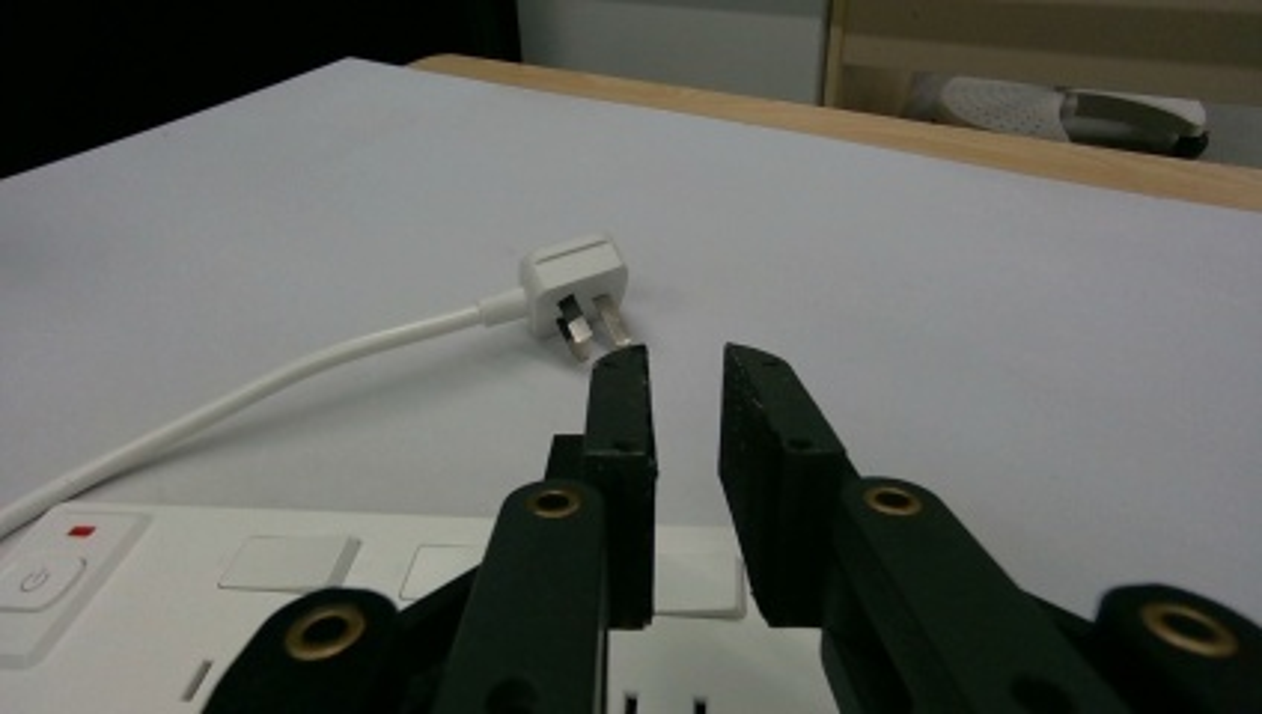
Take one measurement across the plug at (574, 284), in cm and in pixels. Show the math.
Physical span ≈ 4.0 cm
Edges: (569, 243), (585, 358)
Span in pixels = √((585 - 569)² + (358 - 243)²) = 116 px
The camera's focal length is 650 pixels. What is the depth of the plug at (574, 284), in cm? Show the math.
Depth = focal length · physical span / span in pixels = 650 · 4.0 / 116 = 22.4 cm
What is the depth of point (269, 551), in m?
0.15
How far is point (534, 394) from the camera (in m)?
0.22
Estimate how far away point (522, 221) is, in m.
0.32
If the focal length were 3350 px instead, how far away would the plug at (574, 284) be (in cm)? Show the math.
Depth = focal length · physical span / span in pixels = 3350 · 4.0 / 116 = 115.5 cm
